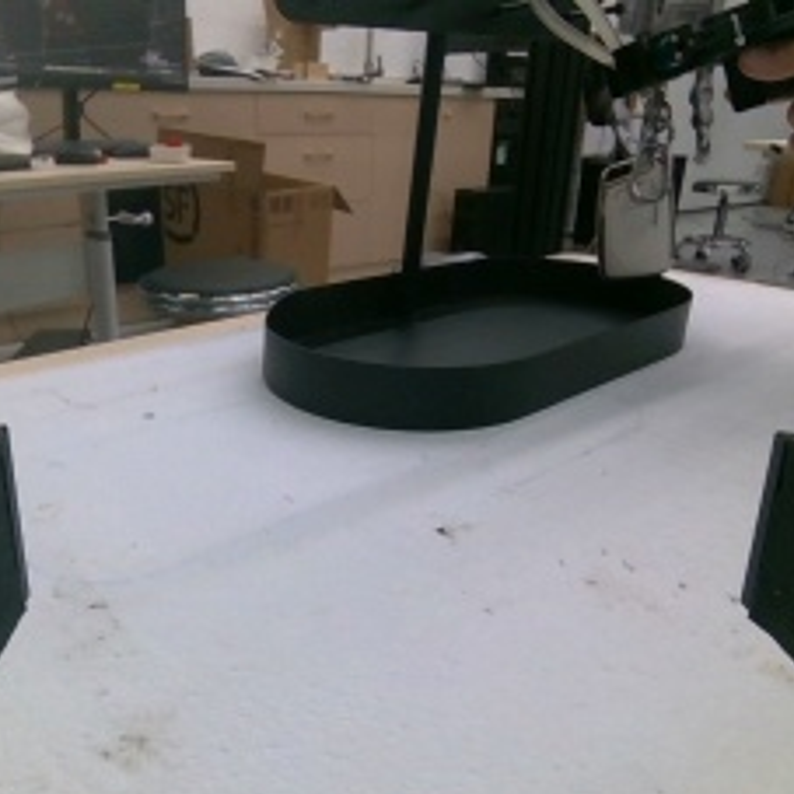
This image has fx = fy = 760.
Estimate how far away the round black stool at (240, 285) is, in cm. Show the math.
Physical span ≈ 27.4 cm
Edges: (150, 299), (295, 277)
Span in pixels = √((295 − 150)² + (299 − 277)²) = 147 px
Distance from the camera = focal length × physical span / span in pixels = 760 × 27.4 / 147 = 141.7 cm
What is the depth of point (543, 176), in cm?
197.4
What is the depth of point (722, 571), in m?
0.238
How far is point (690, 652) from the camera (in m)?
0.204
